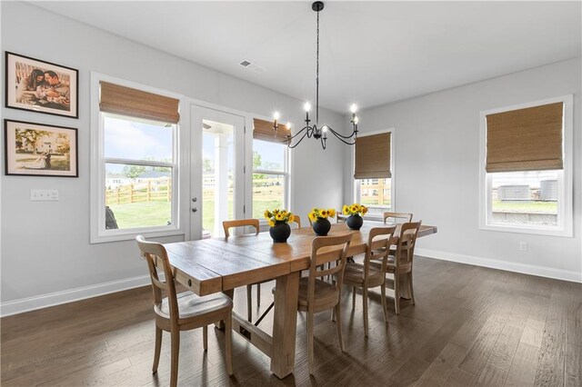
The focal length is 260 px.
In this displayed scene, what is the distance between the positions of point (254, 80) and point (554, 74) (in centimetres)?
430

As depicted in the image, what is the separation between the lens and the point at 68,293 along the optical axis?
278cm

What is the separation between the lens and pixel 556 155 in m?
3.64

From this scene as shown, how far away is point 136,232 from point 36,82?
1806mm

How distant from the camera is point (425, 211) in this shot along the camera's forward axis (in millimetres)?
4906

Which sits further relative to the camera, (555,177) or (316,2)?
(555,177)

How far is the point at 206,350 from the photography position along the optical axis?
6.44ft

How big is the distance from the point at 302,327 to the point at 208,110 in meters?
3.12

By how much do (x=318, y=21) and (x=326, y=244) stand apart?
2382 millimetres

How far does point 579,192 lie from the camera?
11.5ft

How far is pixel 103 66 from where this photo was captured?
9.80 feet

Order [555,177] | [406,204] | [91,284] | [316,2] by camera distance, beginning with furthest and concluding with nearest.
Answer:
[406,204]
[555,177]
[91,284]
[316,2]

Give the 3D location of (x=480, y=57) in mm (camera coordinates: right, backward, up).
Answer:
(2531, -3529, 1815)

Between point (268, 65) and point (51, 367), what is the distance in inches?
151

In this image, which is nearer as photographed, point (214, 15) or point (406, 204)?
point (214, 15)

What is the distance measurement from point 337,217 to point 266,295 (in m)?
1.80

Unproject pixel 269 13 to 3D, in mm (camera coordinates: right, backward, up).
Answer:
(-215, -2654, 1812)

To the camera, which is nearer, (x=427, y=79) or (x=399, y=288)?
(x=399, y=288)

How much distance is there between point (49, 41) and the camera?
8.80 feet

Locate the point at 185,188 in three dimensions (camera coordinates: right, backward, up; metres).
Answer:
(-1.44, -3.62, 0.07)

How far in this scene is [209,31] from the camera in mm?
2967

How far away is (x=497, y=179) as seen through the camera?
4.20 metres

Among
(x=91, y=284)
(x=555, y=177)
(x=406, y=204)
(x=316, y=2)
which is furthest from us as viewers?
(x=406, y=204)
